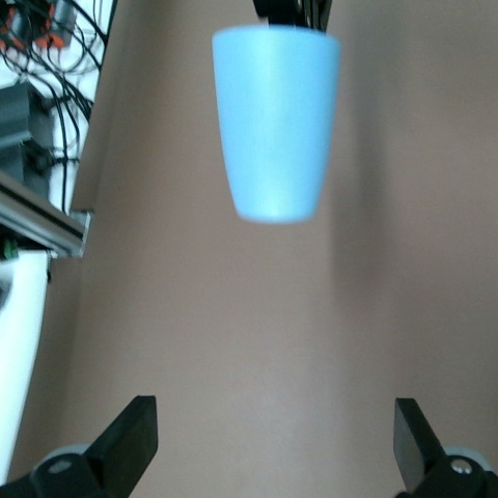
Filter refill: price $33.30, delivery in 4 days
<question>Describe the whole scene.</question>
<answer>A light blue cup is near the top of the view against a plain brownish surface, with something black at its wider end. Two black gripper fingers reach in from the bottom corners. At the upper left there are tangled dark cables, a dark box-like item and a metal rail.</answer>
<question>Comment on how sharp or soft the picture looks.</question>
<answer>The picture looks slightly soft, with little fine detail on the surfaces.</answer>
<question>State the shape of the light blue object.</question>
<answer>A tapered cylinder</answer>
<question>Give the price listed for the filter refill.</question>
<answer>The filter refill is priced at $33.30.</answer>
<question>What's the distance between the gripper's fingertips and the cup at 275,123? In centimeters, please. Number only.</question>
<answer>17.9</answer>
